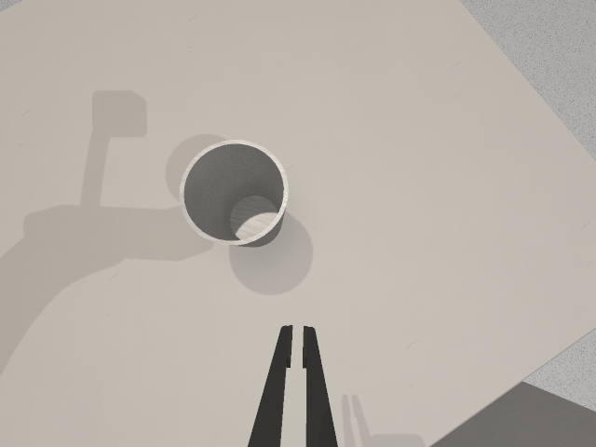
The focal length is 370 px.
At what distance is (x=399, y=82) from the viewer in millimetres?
359

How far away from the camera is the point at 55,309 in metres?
0.327

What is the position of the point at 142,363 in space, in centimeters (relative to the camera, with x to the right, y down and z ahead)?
(-13.4, 12.2, 31.7)

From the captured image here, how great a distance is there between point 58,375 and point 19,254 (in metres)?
0.116

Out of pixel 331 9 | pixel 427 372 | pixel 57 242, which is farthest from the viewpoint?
pixel 331 9

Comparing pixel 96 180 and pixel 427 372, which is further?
pixel 96 180

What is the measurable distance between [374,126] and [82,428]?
37.2 centimetres

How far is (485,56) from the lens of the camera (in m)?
0.362

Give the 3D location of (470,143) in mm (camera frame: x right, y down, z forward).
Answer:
(163, -75, 346)

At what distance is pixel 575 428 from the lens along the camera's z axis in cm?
60.9

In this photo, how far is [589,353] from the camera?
2.972ft

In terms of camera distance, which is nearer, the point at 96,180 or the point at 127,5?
the point at 96,180

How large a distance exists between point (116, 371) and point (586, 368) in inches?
42.09

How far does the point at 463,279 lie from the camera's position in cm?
32.3

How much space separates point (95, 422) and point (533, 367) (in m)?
0.373

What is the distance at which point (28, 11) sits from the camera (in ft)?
1.264

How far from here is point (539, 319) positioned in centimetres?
31.5
